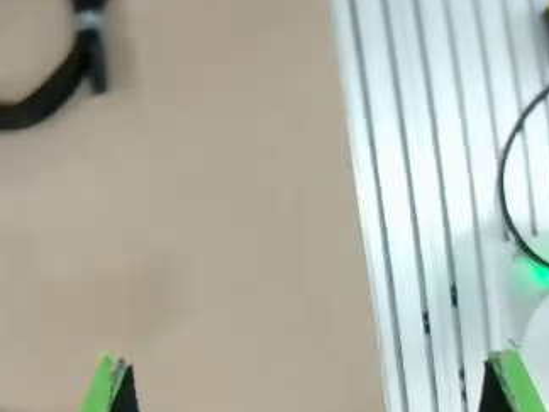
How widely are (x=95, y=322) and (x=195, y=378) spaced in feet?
0.24

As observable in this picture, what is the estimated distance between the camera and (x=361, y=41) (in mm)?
537

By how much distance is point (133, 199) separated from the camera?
38.4cm

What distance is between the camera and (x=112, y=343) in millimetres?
386

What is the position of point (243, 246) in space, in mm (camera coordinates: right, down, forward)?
(-20, 26, 390)

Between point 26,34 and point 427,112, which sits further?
point 427,112

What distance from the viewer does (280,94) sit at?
38.9 centimetres

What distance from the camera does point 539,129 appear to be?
0.55m

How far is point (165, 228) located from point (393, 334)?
0.869ft

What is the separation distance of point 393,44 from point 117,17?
0.27 m

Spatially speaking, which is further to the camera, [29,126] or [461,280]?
[461,280]

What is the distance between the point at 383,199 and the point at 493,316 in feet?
0.52

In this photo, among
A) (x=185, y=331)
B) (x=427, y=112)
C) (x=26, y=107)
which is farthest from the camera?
(x=427, y=112)

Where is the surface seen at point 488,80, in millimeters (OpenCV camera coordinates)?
(201, -119, 548)

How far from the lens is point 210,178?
38.7 centimetres

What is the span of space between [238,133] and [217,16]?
0.256 ft

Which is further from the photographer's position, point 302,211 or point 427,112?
point 427,112

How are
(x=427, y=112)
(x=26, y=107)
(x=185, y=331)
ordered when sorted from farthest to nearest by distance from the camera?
(x=427, y=112) → (x=185, y=331) → (x=26, y=107)

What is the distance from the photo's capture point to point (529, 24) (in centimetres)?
54.9

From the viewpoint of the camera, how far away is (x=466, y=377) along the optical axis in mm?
558

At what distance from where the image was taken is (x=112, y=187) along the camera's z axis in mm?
383

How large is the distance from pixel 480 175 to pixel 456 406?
22.5 centimetres

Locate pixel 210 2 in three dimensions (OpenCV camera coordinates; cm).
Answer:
(-4.2, -13.2, 38.4)
